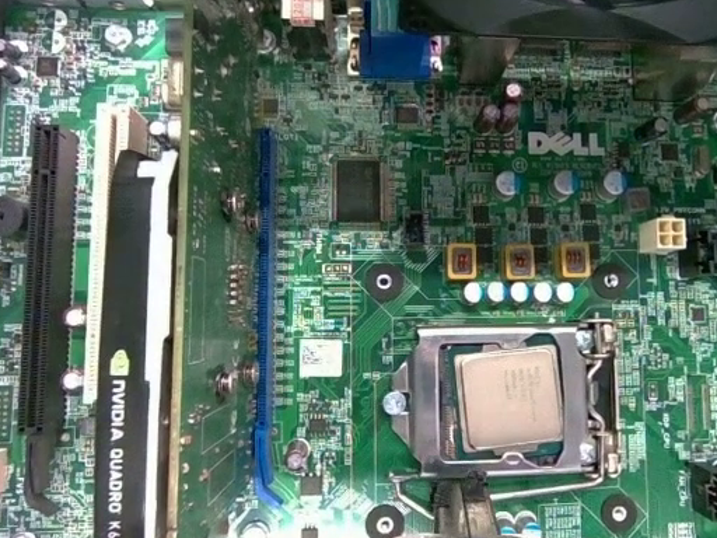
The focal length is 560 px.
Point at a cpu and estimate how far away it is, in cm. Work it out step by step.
Position in the image: (510, 397)
Endpoints: (461, 404), (559, 394)
Size in the image = sqrt((559 - 461)**2 + (404 - 394)**2) = 99 px
True size ~ 3.1 cm
Distance = focal length * true size / size in the image = 560 * 3.1 / 99 = 17.5 cm
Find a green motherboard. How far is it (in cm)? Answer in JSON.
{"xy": [332, 301], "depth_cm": 17.6}
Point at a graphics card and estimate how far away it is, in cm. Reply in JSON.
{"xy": [128, 348], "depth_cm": 10.2}
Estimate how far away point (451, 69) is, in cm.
18.6
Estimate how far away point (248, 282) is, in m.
0.150
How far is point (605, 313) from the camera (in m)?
0.184
